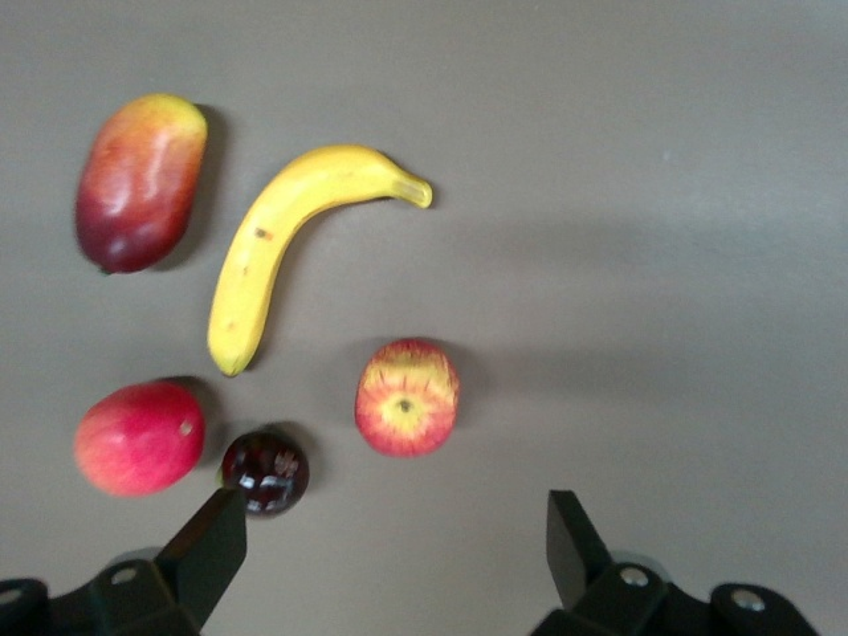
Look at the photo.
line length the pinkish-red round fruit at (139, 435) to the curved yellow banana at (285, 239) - 15.6 cm
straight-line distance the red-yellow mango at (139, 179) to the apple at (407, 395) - 20.7 cm
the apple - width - 6.4 cm
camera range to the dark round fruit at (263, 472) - 34.0 cm
